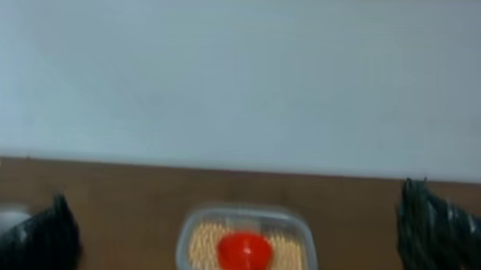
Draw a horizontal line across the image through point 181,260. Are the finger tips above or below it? Above.
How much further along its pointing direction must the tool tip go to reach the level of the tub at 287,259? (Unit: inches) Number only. 8.2
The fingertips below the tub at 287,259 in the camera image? No.
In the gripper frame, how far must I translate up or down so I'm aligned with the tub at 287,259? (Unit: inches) down: 10.3
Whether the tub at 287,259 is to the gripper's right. Yes.
